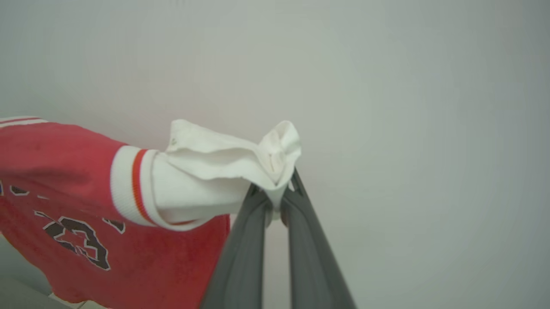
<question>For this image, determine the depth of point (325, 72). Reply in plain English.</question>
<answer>The distance from the camera to point (325, 72) is 26.3 centimeters.</answer>
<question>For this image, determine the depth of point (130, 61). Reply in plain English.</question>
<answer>The distance from the camera to point (130, 61) is 29.2 centimeters.</answer>
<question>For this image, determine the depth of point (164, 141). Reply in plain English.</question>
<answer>The distance from the camera to point (164, 141) is 31.5 centimeters.</answer>
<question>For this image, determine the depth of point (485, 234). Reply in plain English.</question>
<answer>The distance from the camera to point (485, 234) is 29.1 centimeters.</answer>
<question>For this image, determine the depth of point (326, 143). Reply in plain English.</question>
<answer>The distance from the camera to point (326, 143) is 28.5 centimeters.</answer>
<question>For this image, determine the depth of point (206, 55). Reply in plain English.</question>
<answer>The distance from the camera to point (206, 55) is 27.6 centimeters.</answer>
